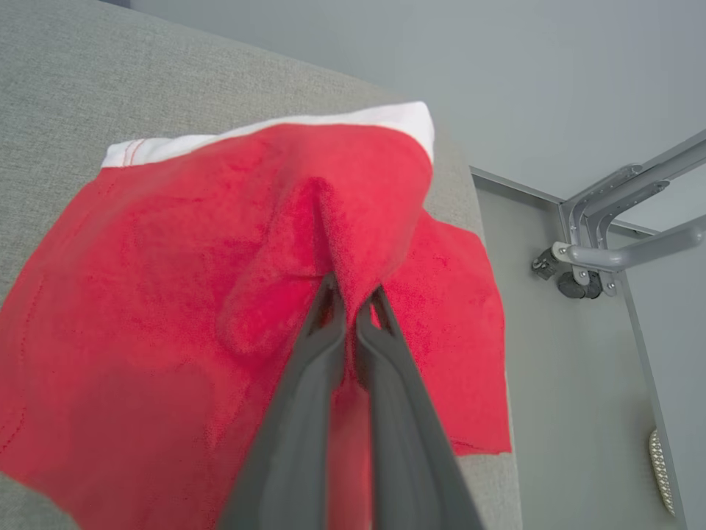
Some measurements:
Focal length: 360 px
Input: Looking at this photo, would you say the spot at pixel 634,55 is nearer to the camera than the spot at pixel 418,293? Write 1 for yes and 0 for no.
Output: 0
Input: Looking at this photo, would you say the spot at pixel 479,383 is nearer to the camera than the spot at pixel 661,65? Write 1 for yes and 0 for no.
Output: 1
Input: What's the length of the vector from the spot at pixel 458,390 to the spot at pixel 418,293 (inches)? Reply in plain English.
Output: Approximately 2.3 inches.
